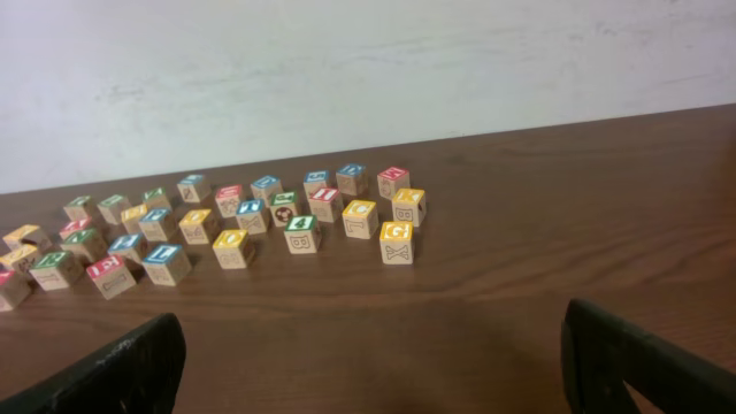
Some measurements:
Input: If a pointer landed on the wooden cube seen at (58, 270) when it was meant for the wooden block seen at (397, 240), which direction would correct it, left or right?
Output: right
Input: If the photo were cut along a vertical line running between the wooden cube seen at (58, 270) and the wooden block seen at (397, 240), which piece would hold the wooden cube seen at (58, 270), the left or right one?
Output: left
